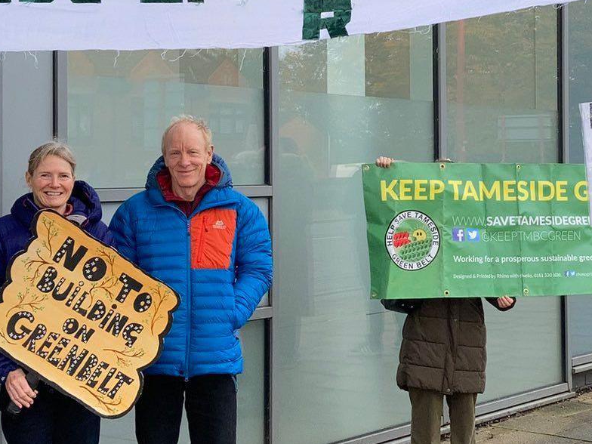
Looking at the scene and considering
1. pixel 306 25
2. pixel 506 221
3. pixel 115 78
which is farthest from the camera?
pixel 506 221

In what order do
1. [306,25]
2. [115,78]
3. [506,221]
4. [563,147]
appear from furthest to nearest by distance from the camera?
[563,147] → [506,221] → [115,78] → [306,25]

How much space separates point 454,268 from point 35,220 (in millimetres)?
2561

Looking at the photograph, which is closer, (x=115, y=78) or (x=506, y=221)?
(x=115, y=78)

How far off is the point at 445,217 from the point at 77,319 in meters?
2.55

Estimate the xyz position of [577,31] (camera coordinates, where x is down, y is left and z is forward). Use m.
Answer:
(-1.50, -2.21, 8.75)

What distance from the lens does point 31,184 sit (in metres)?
4.61

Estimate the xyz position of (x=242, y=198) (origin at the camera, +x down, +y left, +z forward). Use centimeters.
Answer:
(-10, 23, 490)

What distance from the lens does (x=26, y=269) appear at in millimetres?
4534

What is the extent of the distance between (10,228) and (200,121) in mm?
878

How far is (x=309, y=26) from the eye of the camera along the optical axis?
418cm

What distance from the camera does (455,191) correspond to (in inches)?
258

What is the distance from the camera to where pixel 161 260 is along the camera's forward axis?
15.7 feet

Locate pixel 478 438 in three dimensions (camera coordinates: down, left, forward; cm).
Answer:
(145, -123, 755)

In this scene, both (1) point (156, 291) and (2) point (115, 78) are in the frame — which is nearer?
(1) point (156, 291)

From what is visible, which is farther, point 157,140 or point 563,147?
point 563,147

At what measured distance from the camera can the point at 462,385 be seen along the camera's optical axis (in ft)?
19.5

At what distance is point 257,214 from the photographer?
4.88m

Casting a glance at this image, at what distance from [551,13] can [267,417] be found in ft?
13.2

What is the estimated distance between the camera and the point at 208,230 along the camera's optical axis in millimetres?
4790

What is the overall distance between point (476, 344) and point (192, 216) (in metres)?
2.02

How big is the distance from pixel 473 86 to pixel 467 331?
242 centimetres

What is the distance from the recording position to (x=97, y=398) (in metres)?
4.53
